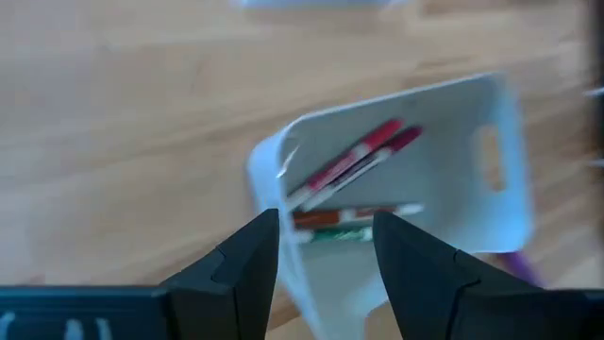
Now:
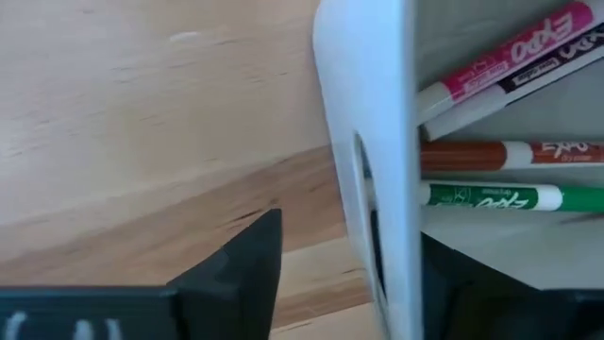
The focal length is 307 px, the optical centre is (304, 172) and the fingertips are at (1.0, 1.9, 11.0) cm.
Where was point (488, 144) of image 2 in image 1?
[332, 211]
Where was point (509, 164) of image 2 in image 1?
[344, 219]
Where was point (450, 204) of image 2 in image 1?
[321, 242]
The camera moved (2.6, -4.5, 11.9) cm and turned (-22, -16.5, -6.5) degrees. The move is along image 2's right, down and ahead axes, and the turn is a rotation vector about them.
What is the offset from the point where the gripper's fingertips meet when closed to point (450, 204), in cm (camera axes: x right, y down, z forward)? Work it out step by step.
Same point in image 1: (321, 242)
Lens distortion: small
Without the rotation = (321, 242) rotated by (22, 16.5, 6.5) degrees = (412, 129)
Shift in y = 129 - 204 = -75 px
Pixels from centre = 129 - 172 = -43 px
Depth = (focal length * move down - pixels from centre * move ahead) / shift = (307 * (-4.5) - (-43) * 11.9) / (-75) = (-1381.5 - (-511.7)) / (-75) = -869.8 / (-75) = 11.6 cm
Right of the camera = (x - centre x) * depth / focal length = (450 - 304) * 11.6 / 307 = 5.5 cm
Down from the camera = (y - centre y) * depth / focal length = (204 - 172) * 11.6 / 307 = 1.2 cm
From the fingertips = (right, down, depth) - fingertips = (5.5, 1.2, 11.6) - (1.0, 1.9, 11.0) = (4.5, -0.7, 0.6) cm
If I closed now, would that point be between the fingertips? maybe
